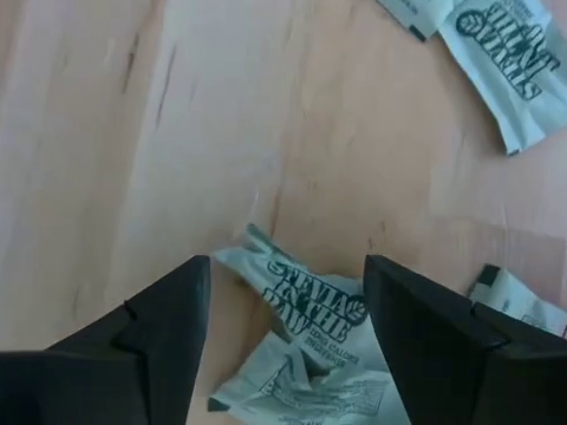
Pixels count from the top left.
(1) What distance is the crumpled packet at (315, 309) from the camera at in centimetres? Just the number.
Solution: 10.5
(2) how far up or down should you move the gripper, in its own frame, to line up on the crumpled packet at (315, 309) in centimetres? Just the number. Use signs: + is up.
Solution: -0.6
